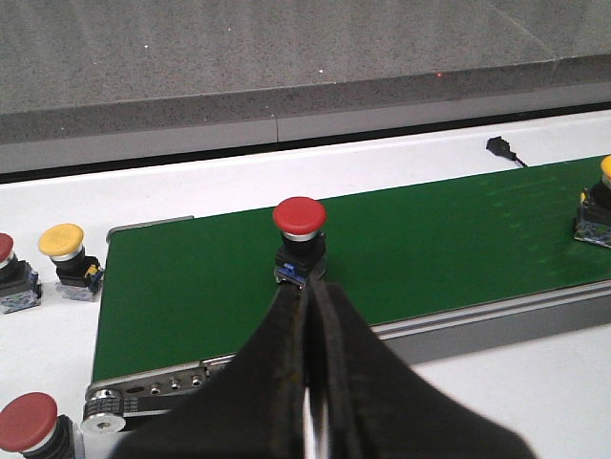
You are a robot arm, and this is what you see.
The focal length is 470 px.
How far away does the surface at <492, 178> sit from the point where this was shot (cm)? 48 centimetres
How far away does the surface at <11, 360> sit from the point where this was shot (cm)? 41 centimetres
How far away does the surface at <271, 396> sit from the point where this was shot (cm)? 7 centimetres
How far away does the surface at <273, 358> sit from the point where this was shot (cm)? 8 centimetres
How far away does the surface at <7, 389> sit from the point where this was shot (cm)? 39 centimetres
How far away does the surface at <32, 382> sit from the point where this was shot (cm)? 40 centimetres
